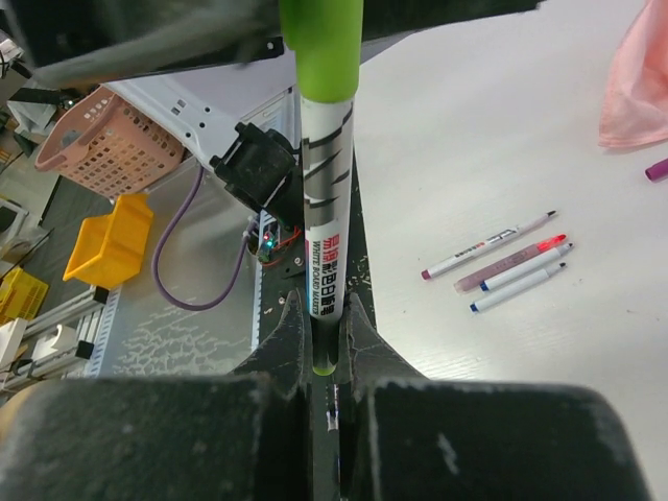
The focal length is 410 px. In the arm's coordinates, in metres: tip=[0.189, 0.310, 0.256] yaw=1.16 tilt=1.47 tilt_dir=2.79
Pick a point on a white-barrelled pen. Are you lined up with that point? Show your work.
White-barrelled pen: at (548, 271)
Where the gripper would land if it went straight down: (490, 412)
Offset right in the picture: about 0.072 m
Offset up in the picture: about 0.107 m
Picture right, in the arm's axes = (cos(yaw), sin(yaw)) = (cos(1.16), sin(1.16)) = (0.399, 0.917)
Picture up, in the arm's axes = (-sin(yaw), cos(yaw)) = (-0.917, 0.399)
Move = offset right * picture right + offset up * picture up = 0.072 * (0.399, 0.917) + 0.107 * (-0.917, 0.399) = (-0.069, 0.109) m
New position = tip + move = (0.189, 0.310) + (-0.069, 0.109) = (0.120, 0.419) m
Distance to move = sqrt((-0.069)^2 + 0.109^2) = 0.129 m
Lined up (within 0.02 m)? 0.129 >= 0.02, so no
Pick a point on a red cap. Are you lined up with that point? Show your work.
Red cap: at (544, 245)
Where the gripper would land if it went straight down: (490, 412)
Offset right in the picture: about 0.076 m
Offset up in the picture: about 0.130 m
Picture right, in the arm's axes = (cos(yaw), sin(yaw)) = (cos(1.16), sin(1.16)) = (0.399, 0.917)
Picture up, in the arm's axes = (-sin(yaw), cos(yaw)) = (-0.917, 0.399)
Move = offset right * picture right + offset up * picture up = 0.076 * (0.399, 0.917) + 0.130 * (-0.917, 0.399) = (-0.089, 0.122) m
New position = tip + move = (0.189, 0.310) + (-0.089, 0.122) = (0.100, 0.432) m
Distance to move = sqrt((-0.089)^2 + 0.122^2) = 0.151 m
Lined up (within 0.02 m)? 0.151 >= 0.02, so no
